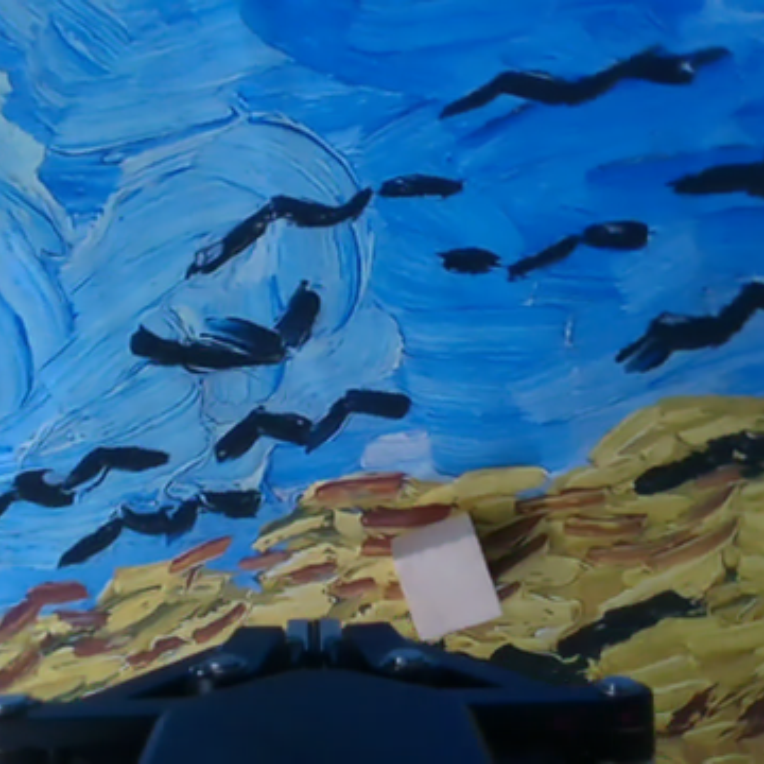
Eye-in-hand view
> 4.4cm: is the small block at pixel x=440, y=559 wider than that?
No.
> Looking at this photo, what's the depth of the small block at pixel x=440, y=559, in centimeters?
I'd estimate 32.3cm.
